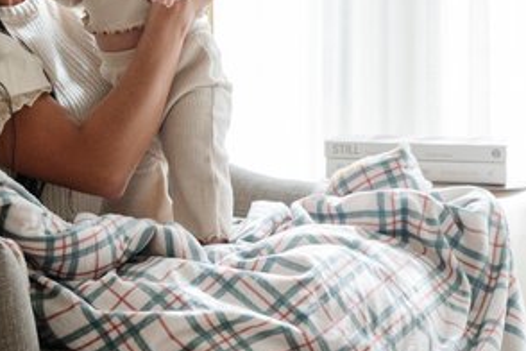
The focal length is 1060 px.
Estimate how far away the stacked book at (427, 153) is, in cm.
190.6
